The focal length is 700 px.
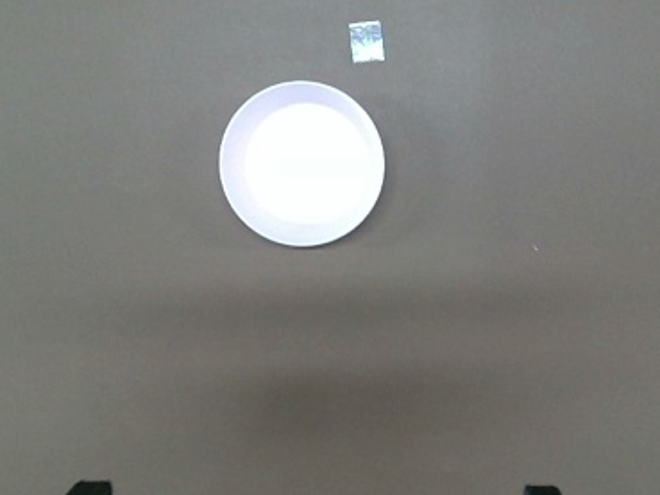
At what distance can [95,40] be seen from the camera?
53.8 centimetres

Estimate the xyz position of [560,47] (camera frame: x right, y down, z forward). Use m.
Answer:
(0.177, -0.154, 0.521)

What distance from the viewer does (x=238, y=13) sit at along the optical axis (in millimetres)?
530

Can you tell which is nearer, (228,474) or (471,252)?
(471,252)

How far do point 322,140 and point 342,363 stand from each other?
18.0 cm

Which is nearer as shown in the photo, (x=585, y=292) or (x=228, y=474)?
(x=585, y=292)

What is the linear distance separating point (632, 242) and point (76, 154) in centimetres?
44.5

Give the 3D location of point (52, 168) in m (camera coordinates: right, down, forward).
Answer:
(-0.217, -0.062, 0.554)

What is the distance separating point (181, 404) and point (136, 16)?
1.016 feet

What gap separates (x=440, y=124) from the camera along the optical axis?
1.755 ft

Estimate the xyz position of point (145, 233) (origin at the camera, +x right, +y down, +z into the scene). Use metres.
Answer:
(-0.146, -0.012, 0.558)

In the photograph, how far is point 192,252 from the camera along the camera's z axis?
0.56 metres

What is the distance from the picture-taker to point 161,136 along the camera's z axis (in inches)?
21.51

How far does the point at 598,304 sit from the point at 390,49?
0.859 feet

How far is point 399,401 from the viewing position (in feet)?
1.86

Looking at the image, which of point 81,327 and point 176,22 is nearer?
point 176,22

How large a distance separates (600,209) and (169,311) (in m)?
0.35

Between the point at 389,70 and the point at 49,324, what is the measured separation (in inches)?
13.37

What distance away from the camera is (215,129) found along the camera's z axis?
54.4 cm

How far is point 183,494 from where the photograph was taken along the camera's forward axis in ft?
1.93

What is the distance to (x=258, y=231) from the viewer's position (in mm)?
531
